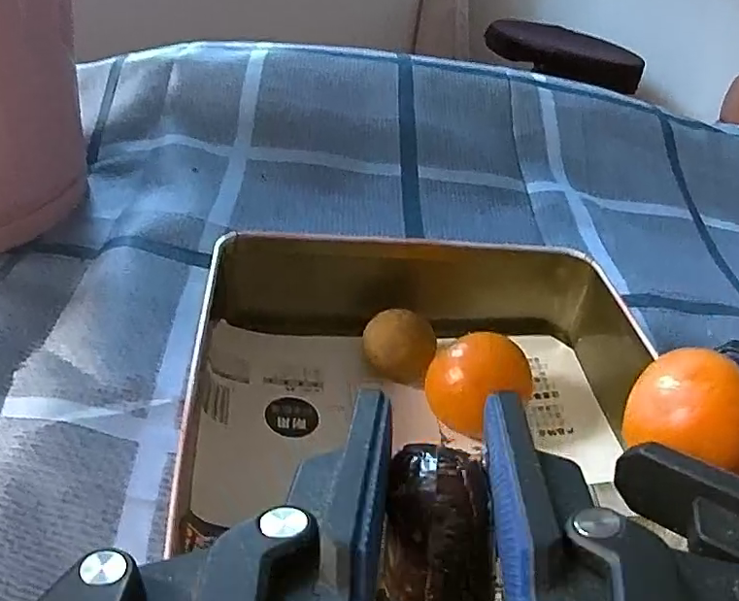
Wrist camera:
From the camera's point of view, how much farther is the spot at (123, 42) than the spot at (320, 110)? (in cm) The difference in camera distance, the spot at (123, 42) minus the spot at (320, 110), is 75.1 cm.
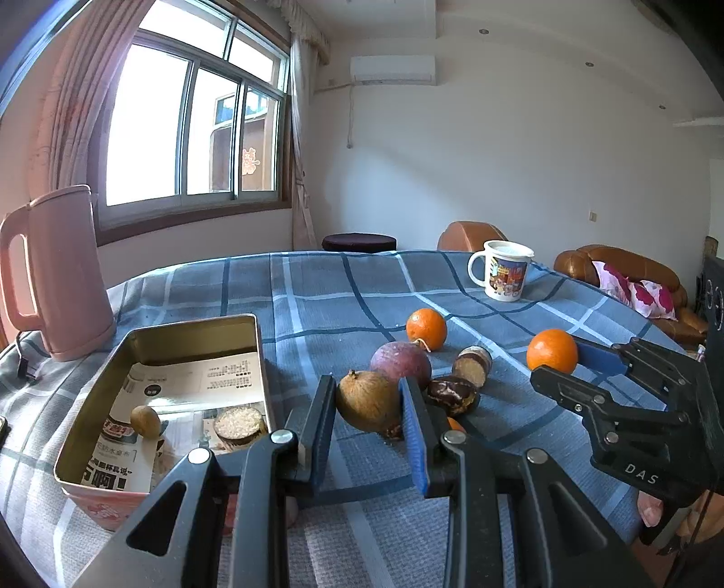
From the camera's point of view, how much farther is the spot at (489, 216) than the spot at (301, 302)? (in cm) The difference in camera distance, the spot at (489, 216) minus the spot at (301, 302), is 191.3 cm.
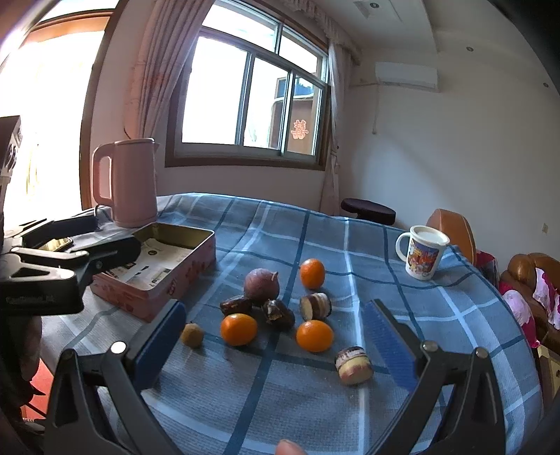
From the camera's point of view, how much farther is the spot at (308, 174) than the spot at (127, 145)? (in cm) The difference in camera distance, the spot at (308, 174) minus the spot at (127, 145), is 188.3 cm.
